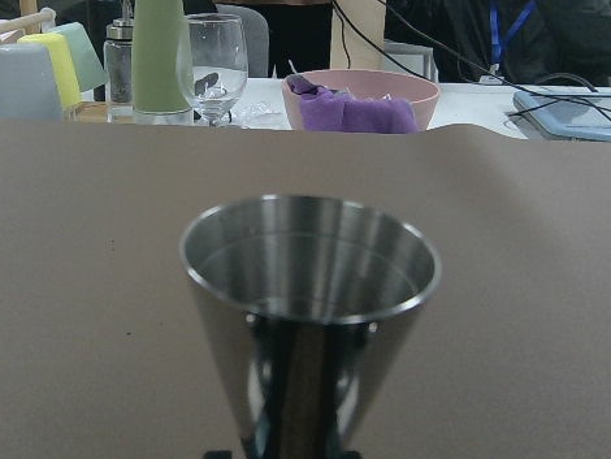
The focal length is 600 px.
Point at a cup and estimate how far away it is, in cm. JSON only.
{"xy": [310, 285], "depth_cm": 13.2}
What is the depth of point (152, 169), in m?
0.466
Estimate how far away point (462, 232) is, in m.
0.369
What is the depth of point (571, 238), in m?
0.363
